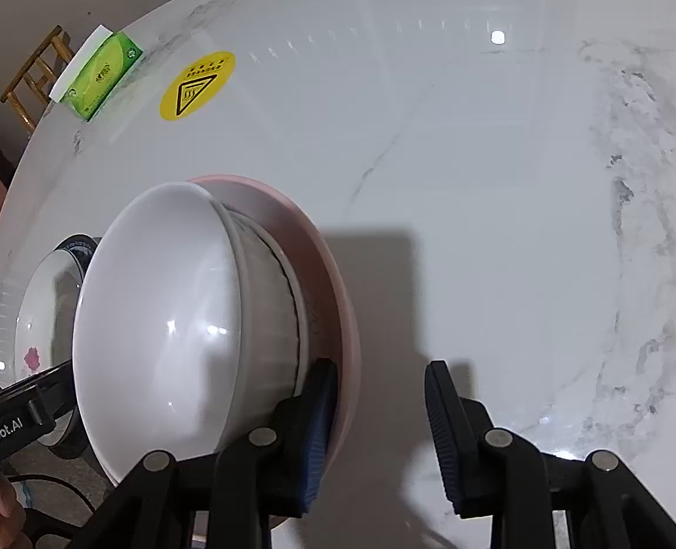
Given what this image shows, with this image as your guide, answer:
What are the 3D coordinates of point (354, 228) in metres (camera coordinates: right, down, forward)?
(0.010, -0.027, 0.208)

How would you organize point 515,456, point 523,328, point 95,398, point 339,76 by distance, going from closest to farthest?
point 515,456
point 95,398
point 523,328
point 339,76

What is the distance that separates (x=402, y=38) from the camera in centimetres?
24.8

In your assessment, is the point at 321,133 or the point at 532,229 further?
the point at 321,133

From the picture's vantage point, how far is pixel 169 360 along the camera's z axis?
14.9cm

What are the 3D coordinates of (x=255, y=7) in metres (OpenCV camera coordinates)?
(-0.112, -0.324, 0.343)

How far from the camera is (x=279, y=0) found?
0.332 m

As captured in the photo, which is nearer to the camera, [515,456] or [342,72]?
[515,456]

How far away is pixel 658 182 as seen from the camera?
15.3 cm

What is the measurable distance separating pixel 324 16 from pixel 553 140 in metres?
0.255

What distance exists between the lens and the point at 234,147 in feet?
0.862

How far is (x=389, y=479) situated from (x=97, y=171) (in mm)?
423

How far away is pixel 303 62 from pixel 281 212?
8.51 inches

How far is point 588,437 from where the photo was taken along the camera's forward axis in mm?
135

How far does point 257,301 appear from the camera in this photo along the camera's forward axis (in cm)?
9.6

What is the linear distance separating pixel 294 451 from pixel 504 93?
0.798 feet

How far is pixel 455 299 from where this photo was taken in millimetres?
179

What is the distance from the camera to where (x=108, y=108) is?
0.388 meters

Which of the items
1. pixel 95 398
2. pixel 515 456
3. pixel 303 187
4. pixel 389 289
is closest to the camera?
pixel 515 456

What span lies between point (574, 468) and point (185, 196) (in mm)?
146

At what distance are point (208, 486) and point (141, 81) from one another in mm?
494

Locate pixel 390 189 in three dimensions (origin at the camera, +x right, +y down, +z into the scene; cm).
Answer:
(3.1, -5.1, 20.9)

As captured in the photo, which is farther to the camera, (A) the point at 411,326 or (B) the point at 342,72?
(B) the point at 342,72
